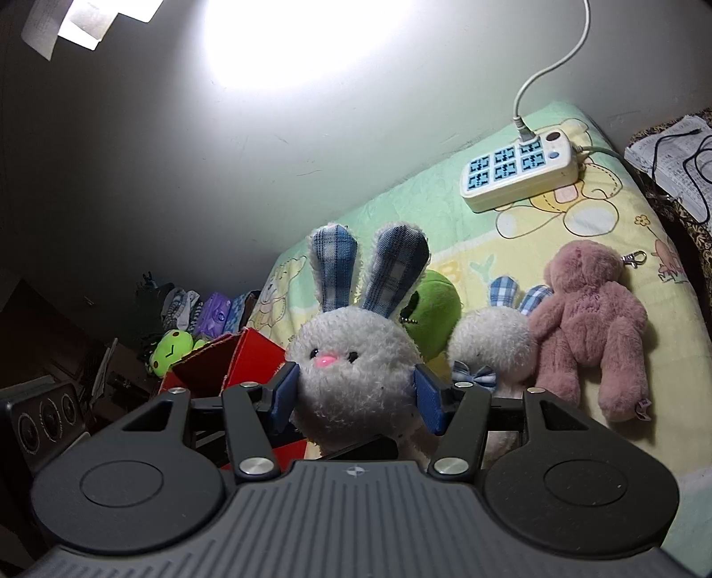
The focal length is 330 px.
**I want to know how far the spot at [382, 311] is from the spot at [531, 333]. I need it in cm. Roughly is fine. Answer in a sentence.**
A string stretched from the spot at [382, 311] to the spot at [531, 333] would measure 14 centimeters.

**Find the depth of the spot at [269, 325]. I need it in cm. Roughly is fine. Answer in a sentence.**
From where the picture was taken, the spot at [269, 325] is about 65 centimeters away.

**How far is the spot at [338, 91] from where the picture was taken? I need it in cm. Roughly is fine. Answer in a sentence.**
From the viewpoint of this photo, the spot at [338, 91] is 52 centimeters away.

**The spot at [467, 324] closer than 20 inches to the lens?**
Yes

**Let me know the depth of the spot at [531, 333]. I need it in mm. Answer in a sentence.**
The spot at [531, 333] has a depth from the camera of 228 millimeters.

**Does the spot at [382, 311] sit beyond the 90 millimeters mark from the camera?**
Yes

